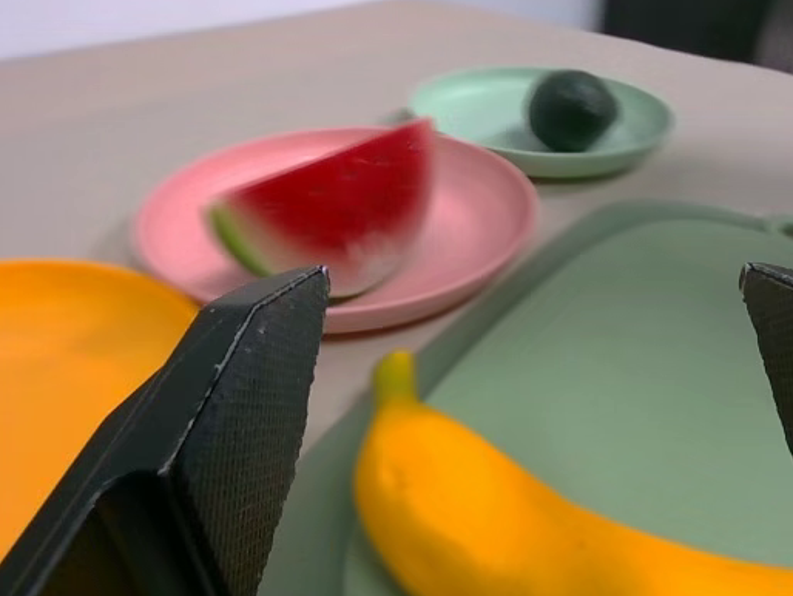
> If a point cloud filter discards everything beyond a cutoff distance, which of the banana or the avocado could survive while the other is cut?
The banana.
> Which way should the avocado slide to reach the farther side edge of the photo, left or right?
Left.
